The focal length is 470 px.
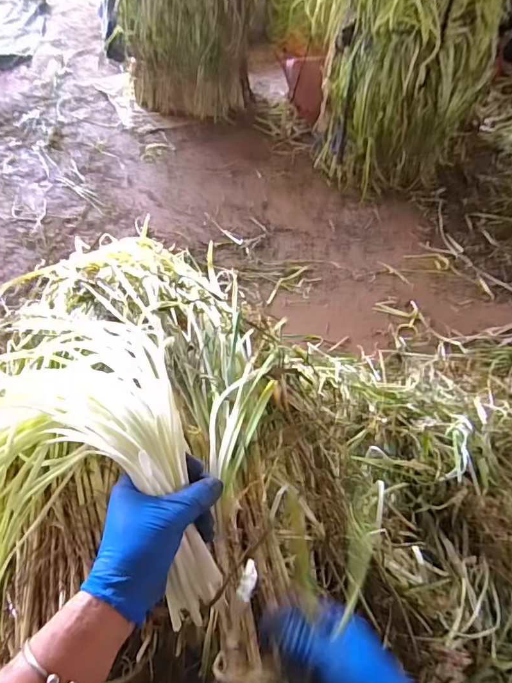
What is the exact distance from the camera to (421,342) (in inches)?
46.66

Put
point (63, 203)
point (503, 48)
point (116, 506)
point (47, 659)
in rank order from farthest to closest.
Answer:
point (503, 48) > point (63, 203) > point (116, 506) > point (47, 659)

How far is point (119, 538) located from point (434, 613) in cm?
50.1

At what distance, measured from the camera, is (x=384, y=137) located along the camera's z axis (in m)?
1.472

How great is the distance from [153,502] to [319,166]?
1.542m

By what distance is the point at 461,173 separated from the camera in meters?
1.718

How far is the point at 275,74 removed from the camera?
2.088 metres

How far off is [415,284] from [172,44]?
112.6cm

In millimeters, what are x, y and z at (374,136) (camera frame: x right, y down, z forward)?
(299, -521, 1465)

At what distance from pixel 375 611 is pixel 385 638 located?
0.115ft

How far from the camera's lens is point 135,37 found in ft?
5.721

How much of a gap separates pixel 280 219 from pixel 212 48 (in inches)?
26.24

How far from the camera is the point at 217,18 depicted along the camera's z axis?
1.719 metres

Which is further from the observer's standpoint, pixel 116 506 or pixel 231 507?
pixel 231 507

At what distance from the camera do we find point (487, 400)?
1.034 m

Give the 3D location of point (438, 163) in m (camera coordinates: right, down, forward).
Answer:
(0.518, -0.490, 1.615)

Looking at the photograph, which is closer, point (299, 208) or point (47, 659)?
point (47, 659)

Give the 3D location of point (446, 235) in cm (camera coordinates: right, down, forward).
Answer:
(52.2, -26.7, 151.0)

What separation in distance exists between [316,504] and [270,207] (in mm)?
1177

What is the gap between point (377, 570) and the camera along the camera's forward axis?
578 millimetres

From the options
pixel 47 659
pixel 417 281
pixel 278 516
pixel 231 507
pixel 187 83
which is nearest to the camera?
pixel 47 659

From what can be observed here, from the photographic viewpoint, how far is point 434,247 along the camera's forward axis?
4.811 ft

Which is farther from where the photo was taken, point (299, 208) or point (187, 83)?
point (187, 83)
